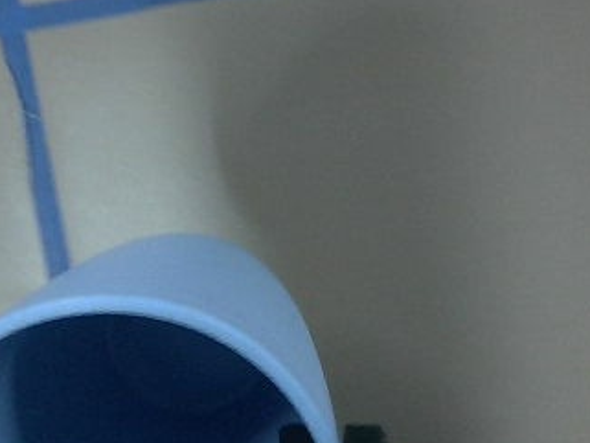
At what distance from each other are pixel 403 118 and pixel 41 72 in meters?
0.136

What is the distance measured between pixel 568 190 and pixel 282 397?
144mm

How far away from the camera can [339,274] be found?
0.328m

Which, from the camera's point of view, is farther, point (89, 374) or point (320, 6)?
point (320, 6)

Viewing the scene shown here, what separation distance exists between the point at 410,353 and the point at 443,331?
1.5 centimetres

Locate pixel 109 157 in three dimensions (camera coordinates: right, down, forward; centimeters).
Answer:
(-7.0, -2.4, 31.9)

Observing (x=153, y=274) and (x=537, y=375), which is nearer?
(x=153, y=274)

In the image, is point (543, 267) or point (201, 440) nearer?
point (201, 440)

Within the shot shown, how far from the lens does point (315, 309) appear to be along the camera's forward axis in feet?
1.085

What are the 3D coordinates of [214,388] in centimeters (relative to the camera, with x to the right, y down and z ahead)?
(-2.4, 4.9, 25.3)

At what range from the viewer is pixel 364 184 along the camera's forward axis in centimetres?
32.0

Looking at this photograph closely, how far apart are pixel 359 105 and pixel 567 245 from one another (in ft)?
0.309

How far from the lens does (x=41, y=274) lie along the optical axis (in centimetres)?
33.0

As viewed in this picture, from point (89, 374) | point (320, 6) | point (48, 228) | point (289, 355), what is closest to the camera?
point (289, 355)

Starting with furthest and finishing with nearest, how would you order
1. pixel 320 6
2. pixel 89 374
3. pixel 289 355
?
pixel 320 6 > pixel 89 374 > pixel 289 355

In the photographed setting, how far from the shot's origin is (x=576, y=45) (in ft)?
1.008

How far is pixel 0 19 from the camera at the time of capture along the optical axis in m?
0.307

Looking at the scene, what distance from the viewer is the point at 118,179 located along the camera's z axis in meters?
0.321

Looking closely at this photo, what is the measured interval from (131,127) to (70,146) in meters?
0.024

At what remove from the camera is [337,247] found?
326mm

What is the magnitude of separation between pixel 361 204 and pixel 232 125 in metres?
0.057

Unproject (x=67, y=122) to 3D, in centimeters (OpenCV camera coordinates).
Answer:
(-8.6, -3.7, 31.7)

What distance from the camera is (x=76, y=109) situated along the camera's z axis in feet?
1.035
